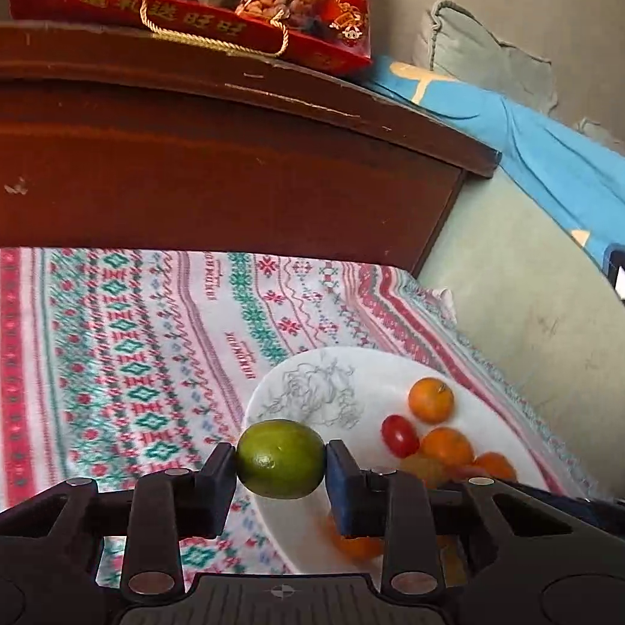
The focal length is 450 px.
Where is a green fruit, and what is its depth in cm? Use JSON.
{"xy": [281, 457], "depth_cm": 13.7}
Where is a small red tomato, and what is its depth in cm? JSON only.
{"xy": [398, 432], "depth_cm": 24.7}
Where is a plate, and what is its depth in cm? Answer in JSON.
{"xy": [341, 392], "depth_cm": 27.6}
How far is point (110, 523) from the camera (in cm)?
8.8
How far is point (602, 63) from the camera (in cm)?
81.2
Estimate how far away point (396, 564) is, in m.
0.066
